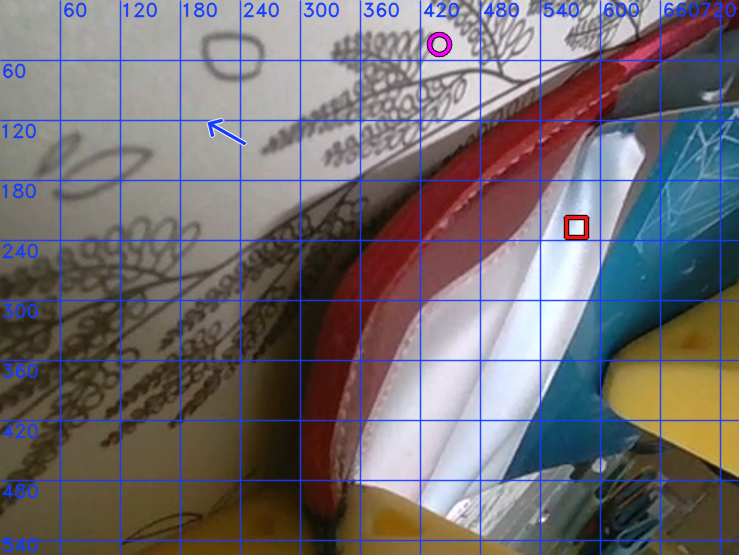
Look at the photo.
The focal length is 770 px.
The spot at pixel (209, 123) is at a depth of two inches.
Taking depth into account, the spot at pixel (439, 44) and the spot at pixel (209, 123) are one inch apart.
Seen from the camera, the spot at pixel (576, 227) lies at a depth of four inches.
